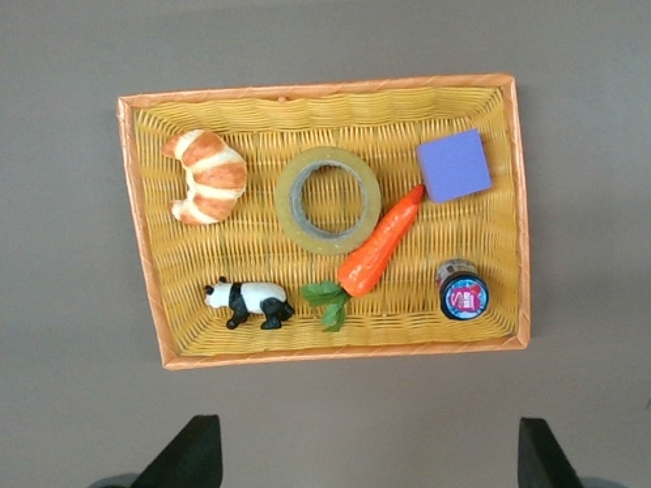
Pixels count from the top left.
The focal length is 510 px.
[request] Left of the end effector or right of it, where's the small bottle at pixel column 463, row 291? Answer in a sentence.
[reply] To reach the small bottle at pixel column 463, row 291, the hand has to go right.
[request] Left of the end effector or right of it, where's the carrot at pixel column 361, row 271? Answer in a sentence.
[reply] To reach the carrot at pixel column 361, row 271, the hand has to go left.
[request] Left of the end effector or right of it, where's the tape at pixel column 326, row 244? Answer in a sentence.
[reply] To reach the tape at pixel column 326, row 244, the hand has to go left.
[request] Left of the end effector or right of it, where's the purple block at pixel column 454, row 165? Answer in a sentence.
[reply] To reach the purple block at pixel column 454, row 165, the hand has to go right.
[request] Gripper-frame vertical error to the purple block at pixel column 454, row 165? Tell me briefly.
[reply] It's 12.3 cm up in the gripper's frame.
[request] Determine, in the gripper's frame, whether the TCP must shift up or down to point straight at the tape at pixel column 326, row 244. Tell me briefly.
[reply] You'd move up.
